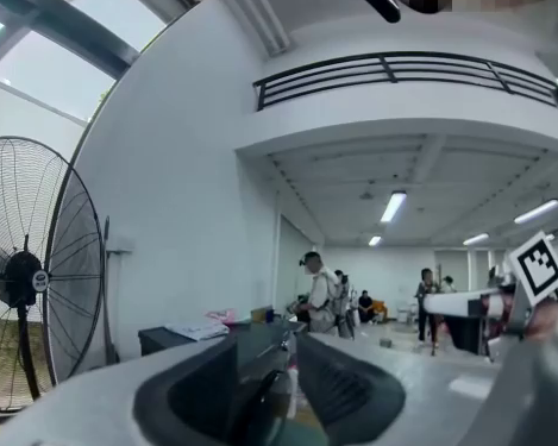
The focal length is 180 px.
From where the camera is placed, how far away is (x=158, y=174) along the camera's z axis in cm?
97.7

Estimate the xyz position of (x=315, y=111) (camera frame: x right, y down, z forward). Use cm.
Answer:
(33.9, -100.5, 150.4)

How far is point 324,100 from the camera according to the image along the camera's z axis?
149.6 cm

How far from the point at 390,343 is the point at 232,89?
461.0 centimetres

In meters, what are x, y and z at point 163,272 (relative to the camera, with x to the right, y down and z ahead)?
(-0.718, 0.300, 0.953)

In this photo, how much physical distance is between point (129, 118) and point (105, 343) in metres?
1.22

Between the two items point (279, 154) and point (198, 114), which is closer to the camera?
point (198, 114)

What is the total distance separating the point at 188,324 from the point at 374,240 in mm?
5174

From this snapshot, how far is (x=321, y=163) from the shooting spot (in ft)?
7.63

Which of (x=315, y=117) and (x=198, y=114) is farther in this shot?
(x=315, y=117)

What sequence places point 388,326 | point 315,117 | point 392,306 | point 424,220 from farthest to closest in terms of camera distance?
point 392,306 > point 388,326 > point 424,220 > point 315,117

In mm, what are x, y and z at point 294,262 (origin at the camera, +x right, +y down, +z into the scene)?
(342, 839, 3791)

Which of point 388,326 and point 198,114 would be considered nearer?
point 198,114

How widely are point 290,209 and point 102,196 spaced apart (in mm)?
2866

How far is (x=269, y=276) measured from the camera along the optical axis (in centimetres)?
233.7

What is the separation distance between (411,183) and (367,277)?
12.828 feet

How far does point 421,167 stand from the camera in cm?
201.8

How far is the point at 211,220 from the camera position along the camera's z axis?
4.596 feet

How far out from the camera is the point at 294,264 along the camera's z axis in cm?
378.7

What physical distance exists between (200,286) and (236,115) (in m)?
1.76

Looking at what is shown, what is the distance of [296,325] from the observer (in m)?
2.03

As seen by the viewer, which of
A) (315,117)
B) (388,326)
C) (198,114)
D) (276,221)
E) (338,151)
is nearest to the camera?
(198,114)

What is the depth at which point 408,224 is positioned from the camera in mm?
4032
